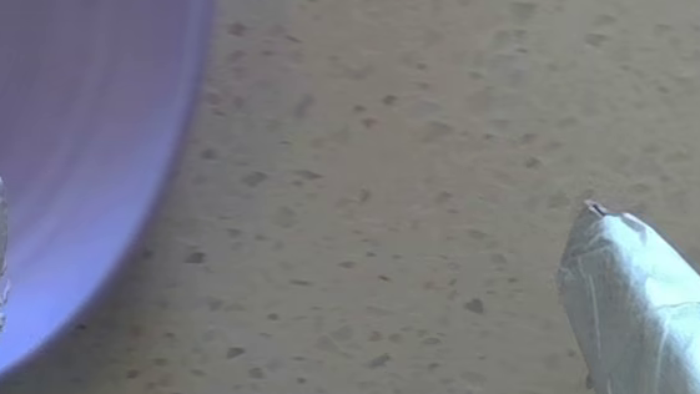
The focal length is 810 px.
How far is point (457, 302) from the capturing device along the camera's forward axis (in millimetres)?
174

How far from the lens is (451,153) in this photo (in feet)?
0.529

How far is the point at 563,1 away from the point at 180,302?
0.094m

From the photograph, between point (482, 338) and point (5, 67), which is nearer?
point (5, 67)

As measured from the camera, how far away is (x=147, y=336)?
0.173 meters

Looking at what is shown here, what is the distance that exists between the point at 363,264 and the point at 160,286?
0.143 feet

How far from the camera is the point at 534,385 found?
184 mm

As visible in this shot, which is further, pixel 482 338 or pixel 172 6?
pixel 482 338

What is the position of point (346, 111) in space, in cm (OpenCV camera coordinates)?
(-0.1, -1.6, 15.7)

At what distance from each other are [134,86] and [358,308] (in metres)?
0.067

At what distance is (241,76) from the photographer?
15.3cm

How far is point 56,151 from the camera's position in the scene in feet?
0.482

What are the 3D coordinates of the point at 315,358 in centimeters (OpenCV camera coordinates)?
(-0.8, 3.6, 17.9)

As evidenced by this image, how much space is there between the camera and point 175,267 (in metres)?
0.167

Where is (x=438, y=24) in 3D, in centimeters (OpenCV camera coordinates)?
(1.5, -3.1, 15.1)

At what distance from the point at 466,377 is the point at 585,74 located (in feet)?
0.227

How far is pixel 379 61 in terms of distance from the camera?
0.153 metres

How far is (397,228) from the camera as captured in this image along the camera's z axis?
0.167 meters

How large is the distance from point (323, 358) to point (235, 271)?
0.096 feet

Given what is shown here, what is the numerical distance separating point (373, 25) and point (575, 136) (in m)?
0.044
